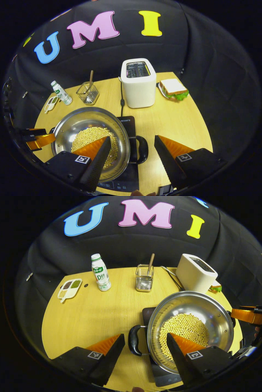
closer one? the green label near (100, 273) / the small white divided dish near (69, 287)
Options: the green label | the small white divided dish
Answer:
the green label
closer one? the point at (161, 351) / the point at (124, 310)
Options: the point at (161, 351) | the point at (124, 310)
Answer:
the point at (161, 351)
closer one? the point at (118, 274) / the round light-wood table near (92, 316)
Options: the round light-wood table near (92, 316) | the point at (118, 274)
Answer:
the round light-wood table near (92, 316)
closer one? the point at (74, 316) / the point at (210, 319)
Options: the point at (74, 316) | the point at (210, 319)
Answer:
the point at (210, 319)
If you stretched a string from the point at (118, 274) straight to the small white divided dish near (69, 287), how long would it be?
Options: 16.3 centimetres | 32.5 centimetres
Answer:
32.5 centimetres
Tell me how far into the scene the point at (88, 317) sits, measured from the camera.
Options: 15.6 centimetres | 32.9 centimetres
Answer:
32.9 centimetres
What's the range from the camera to the point at (127, 317)?
Options: 48.1 centimetres | 31.8 centimetres
Answer:
31.8 centimetres
